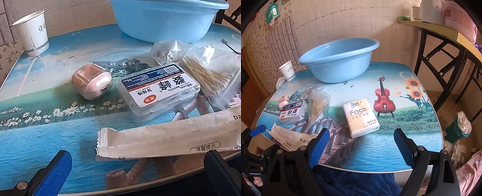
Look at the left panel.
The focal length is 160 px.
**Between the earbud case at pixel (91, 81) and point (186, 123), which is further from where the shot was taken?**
That's the earbud case at pixel (91, 81).

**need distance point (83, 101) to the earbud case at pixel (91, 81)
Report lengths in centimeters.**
Close to 3.1 centimeters.

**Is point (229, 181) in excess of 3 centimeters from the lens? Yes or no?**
Yes

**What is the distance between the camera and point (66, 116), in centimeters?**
Estimated at 16.9 centimeters.

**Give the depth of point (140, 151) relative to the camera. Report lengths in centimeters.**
Approximately 11.9 centimeters.

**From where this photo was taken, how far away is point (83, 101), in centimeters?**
18.4 centimeters, roughly.

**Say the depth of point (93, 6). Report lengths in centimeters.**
67.2 centimeters.

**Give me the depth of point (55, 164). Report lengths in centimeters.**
About 8.8 centimeters.

